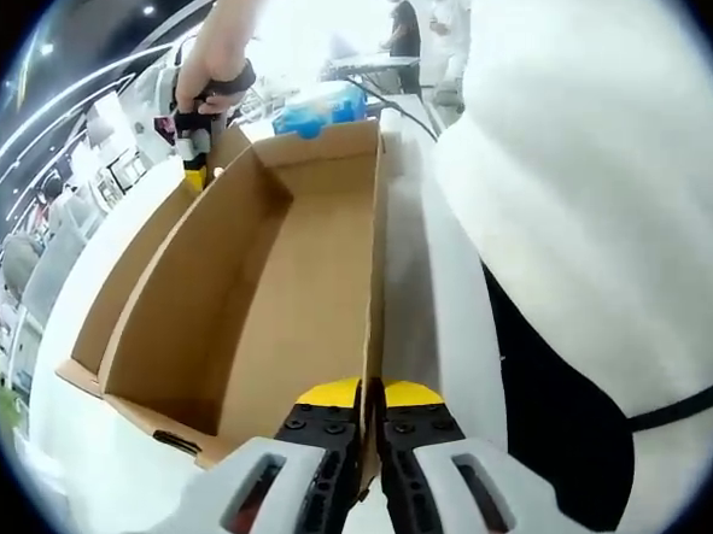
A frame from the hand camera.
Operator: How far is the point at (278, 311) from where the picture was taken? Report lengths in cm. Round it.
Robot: 20 cm.
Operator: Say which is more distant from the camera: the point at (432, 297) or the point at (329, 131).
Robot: The point at (329, 131).
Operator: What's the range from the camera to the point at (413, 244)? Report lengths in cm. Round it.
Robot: 24 cm.
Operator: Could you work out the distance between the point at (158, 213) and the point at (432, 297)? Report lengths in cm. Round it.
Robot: 35 cm.
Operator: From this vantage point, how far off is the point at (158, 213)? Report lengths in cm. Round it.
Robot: 26 cm.
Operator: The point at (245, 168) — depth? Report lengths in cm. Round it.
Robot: 25 cm.
